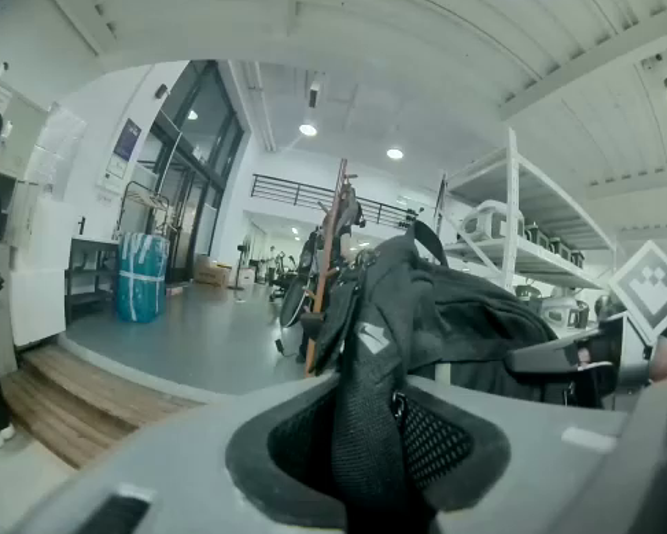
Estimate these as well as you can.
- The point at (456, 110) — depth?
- 1.47 meters.
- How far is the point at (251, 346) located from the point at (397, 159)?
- 7.10 meters.
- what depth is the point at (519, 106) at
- 1.04 meters.
